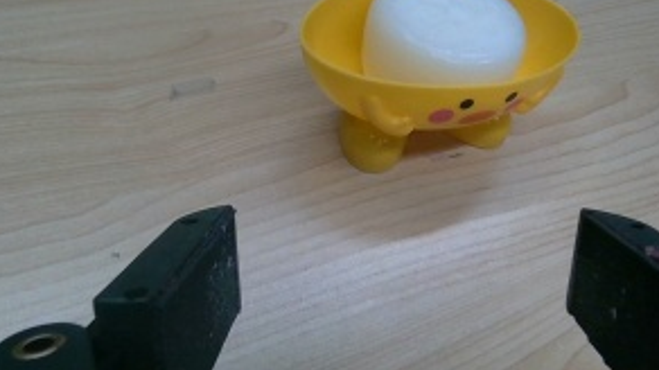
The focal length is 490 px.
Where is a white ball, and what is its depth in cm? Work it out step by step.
Location: (445, 32)
Edges: (367, 21), (524, 37)
Size in pixels = √((524 − 367)² + (37 − 21)²) = 158 px
Real size ≈ 6.3 cm
Distance = focal length × real size / size in pixels = 490 × 6.3 / 158 = 19.5 cm
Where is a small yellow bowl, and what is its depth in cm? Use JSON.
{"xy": [391, 109], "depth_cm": 18.6}
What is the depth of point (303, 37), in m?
0.184
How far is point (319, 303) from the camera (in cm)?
18.4
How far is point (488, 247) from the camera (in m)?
0.212
